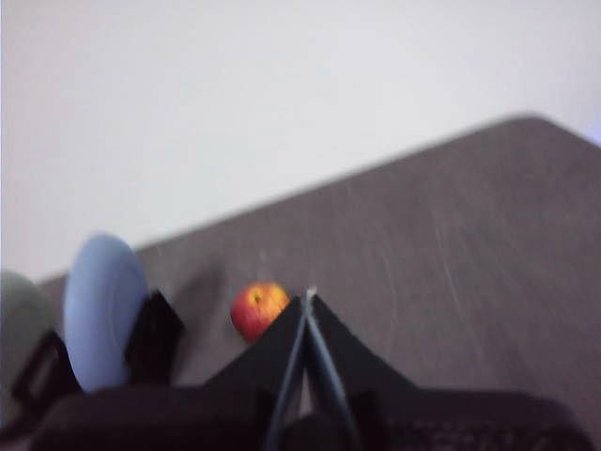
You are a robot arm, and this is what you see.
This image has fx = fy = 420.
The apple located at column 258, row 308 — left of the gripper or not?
yes
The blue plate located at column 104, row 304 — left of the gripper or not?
yes
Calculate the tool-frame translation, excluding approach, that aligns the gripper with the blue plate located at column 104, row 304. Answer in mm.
left: 212 millimeters, then down: 168 millimeters
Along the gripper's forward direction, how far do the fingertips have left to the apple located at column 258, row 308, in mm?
307 millimeters
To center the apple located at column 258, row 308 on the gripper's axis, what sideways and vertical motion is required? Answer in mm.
left: 56 millimeters, then down: 197 millimeters
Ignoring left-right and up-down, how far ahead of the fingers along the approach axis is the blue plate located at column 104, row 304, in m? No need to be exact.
0.27 meters
